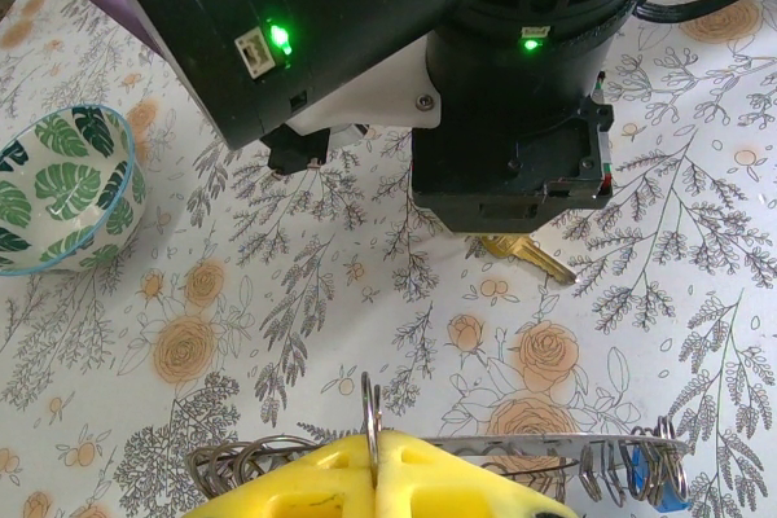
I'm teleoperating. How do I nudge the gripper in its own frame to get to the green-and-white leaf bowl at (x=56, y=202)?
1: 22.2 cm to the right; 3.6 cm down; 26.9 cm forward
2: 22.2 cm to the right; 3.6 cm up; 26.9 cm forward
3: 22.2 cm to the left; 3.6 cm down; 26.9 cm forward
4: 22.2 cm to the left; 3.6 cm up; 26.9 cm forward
3
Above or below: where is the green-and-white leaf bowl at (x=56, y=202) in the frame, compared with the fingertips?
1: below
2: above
2
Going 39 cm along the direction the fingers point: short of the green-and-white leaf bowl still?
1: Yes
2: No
2
